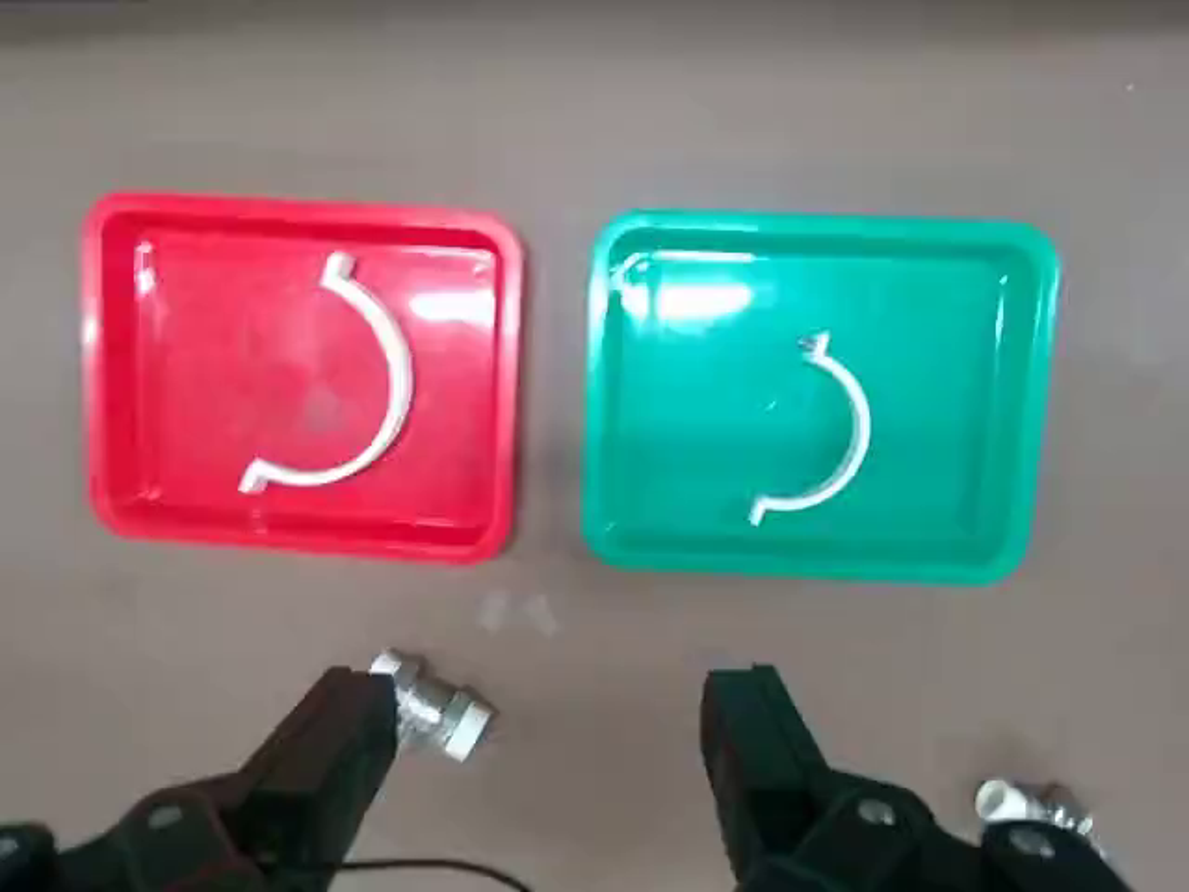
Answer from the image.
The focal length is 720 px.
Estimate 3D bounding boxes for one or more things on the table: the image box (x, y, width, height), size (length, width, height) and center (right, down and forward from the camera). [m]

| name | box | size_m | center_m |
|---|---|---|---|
| green plastic tray | [583, 212, 476, 372] | [0.331, 0.262, 0.023] | [0.162, -0.034, 0.536] |
| red plastic tray | [82, 195, 442, 368] | [0.336, 0.264, 0.023] | [-0.226, -0.050, 0.555] |

